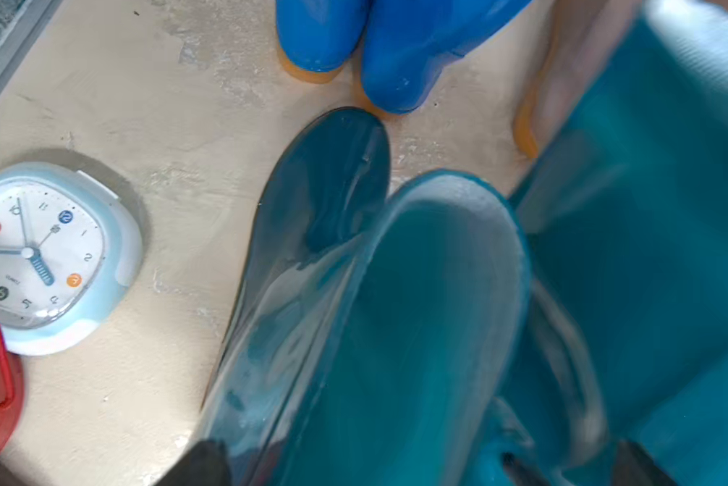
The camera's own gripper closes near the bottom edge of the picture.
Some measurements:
- the clock seen at (33, 256) left or right of hand: Left.
- depth of the clock seen at (33, 256): 28.9 centimetres.
